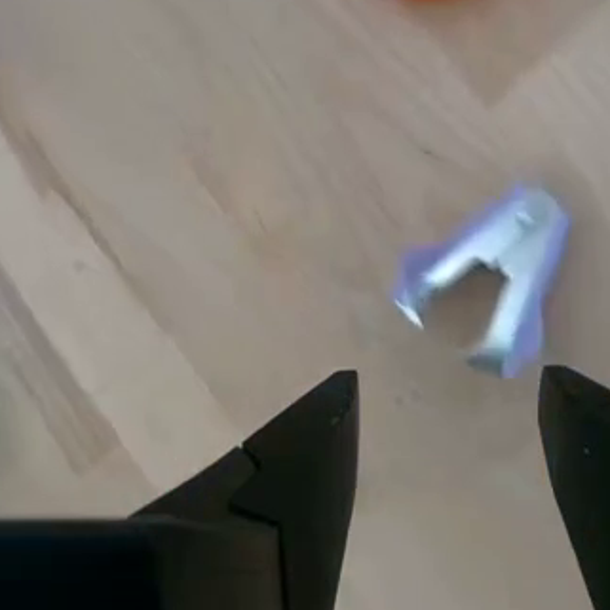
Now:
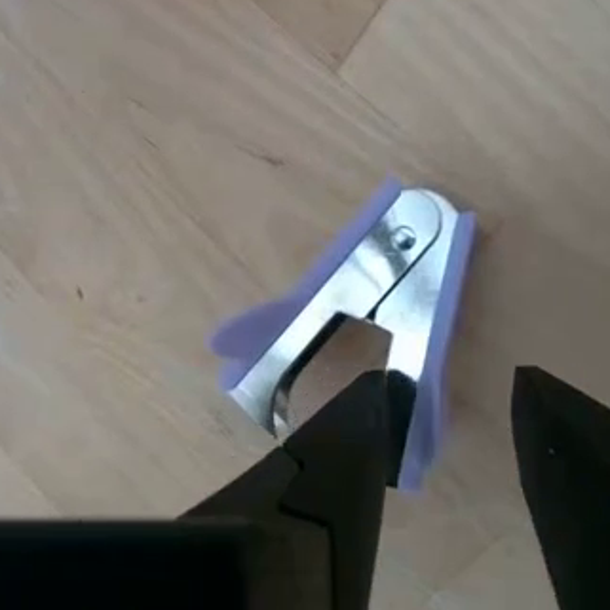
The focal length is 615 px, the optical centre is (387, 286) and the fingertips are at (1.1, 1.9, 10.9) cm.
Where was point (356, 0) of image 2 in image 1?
[511, 66]
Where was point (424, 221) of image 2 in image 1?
[540, 213]
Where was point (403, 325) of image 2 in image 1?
[513, 274]
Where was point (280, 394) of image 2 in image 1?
[430, 302]
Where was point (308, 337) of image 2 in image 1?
[450, 272]
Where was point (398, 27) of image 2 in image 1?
[538, 90]
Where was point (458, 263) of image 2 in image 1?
[560, 239]
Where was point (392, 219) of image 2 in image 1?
[519, 208]
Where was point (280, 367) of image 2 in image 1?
[428, 288]
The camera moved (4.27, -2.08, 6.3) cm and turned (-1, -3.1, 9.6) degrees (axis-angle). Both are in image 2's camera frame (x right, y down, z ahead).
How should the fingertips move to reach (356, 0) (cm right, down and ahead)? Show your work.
In image 1: (511, 66)
Lens distortion: small
Without the rotation = (511, 66) rotated by (1, 3.1, -9.6) degrees = (507, 31)
Shift in x = 507 − 356 = 151 px
Pixels from centre = 507 − 387 = 120 px
Depth = (focal length × move right − pixels from centre × move ahead) ÷ shift = (615 × 4.27 − 120 × 6.3) ÷ 151 = (2626.05 − 756) ÷ 151 = 1870.05 ÷ 151 = 12.4 cm
Right of the camera = (x − centre x) × depth ÷ focal length = (356 − 387) × 12.4 ÷ 615 = -0.6 cm
Down from the camera = (y − centre y) × depth ÷ focal length = (0 − 286) × 12.4 ÷ 615 = -5.8 cm
From the fingertips = (right, down, depth) − fingertips = (-0.6, -5.8, 12.4) − (1.1, 1.9, 10.9) = (-1.7, -7.7, 1.5) cm
Between the fingers? no
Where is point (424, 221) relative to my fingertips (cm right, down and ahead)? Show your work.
In image 1: (540, 213)
Lens distortion: small
Without the rotation = (540, 213) rotated by (1, 3.1, -9.6) degrees = (561, 173)
Shift in x = 561 − 424 = 137 px
Pixels from centre = 561 − 387 = 174 px
Depth = (focal length × move right − pixels from centre × move ahead) ÷ shift = (615 × 4.27 − 174 × 6.3) ÷ 137 = (2626.05 − 1096.2) ÷ 137 = 1529.85 ÷ 137 = 11.2 cm
Right of the camera = (x − centre x) × depth ÷ focal length = (424 − 387) × 11.2 ÷ 615 = 0.7 cm
Down from the camera = (y − centre y) × depth ÷ focal length = (221 − 286) × 11.2 ÷ 615 = -1.2 cm
From the fingertips = (right, down, depth) − fingertips = (0.7, -1.2, 11.2) − (1.1, 1.9, 10.9) = (-0.4, -3.1, 0.3) cm
Between the fingers? no
